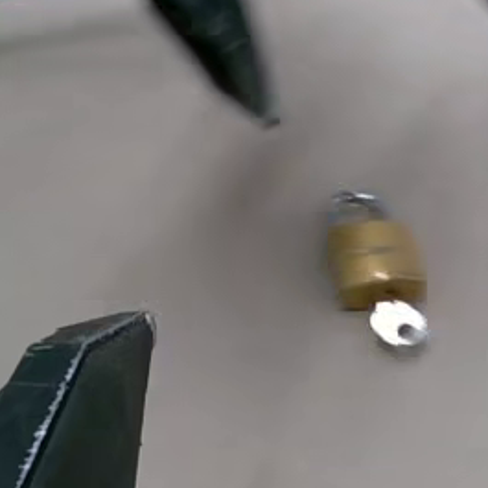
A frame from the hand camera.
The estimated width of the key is 0.014 m.
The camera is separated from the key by 0.183 m.
